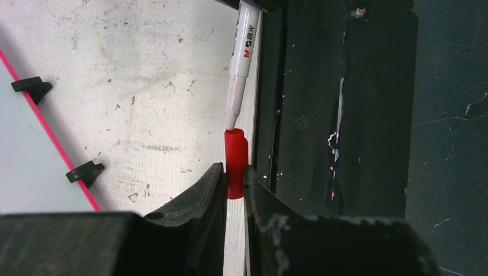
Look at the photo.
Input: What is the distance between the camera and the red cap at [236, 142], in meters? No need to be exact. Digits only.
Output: 0.14
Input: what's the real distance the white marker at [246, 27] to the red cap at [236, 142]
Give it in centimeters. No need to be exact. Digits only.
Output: 6
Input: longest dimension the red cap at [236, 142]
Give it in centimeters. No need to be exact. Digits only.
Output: 4
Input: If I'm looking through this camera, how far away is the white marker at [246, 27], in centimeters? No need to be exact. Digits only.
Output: 12
